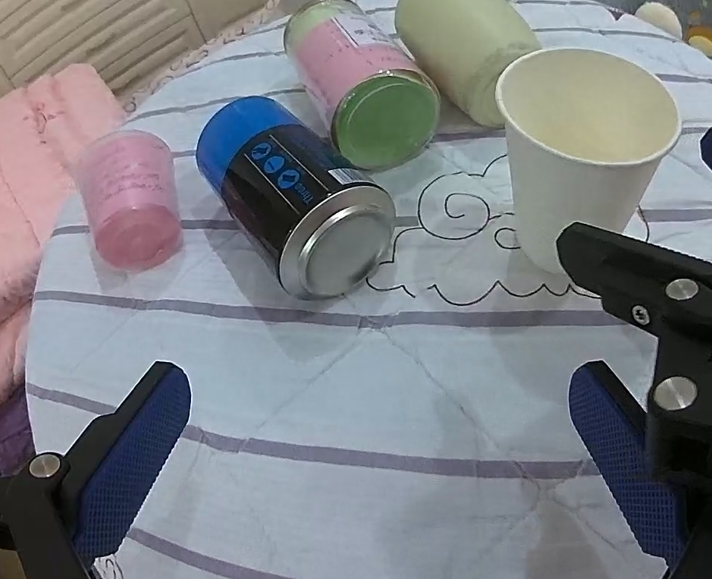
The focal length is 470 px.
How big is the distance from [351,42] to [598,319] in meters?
0.199

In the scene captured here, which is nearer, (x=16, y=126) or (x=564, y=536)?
(x=564, y=536)

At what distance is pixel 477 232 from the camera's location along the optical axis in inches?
9.06

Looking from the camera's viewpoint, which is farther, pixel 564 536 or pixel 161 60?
pixel 161 60

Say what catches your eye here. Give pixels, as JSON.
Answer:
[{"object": "cup", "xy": [588, 158]}]

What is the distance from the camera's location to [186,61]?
1.329m

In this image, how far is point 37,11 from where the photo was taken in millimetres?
1206

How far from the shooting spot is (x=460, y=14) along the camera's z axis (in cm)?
24.1

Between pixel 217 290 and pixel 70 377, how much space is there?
0.365 feet

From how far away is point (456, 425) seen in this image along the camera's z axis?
0.598 ft

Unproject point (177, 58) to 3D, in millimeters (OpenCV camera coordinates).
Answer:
(-771, -947, 1695)

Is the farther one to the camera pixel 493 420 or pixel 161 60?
pixel 161 60

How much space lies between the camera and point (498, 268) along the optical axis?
217mm

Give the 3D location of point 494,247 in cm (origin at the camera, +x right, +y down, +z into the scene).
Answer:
(6.8, -2.0, 22.4)

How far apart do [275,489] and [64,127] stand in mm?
1030

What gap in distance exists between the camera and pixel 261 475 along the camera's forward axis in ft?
0.622

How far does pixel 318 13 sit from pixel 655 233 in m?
0.253

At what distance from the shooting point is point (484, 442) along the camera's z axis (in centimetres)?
17.6
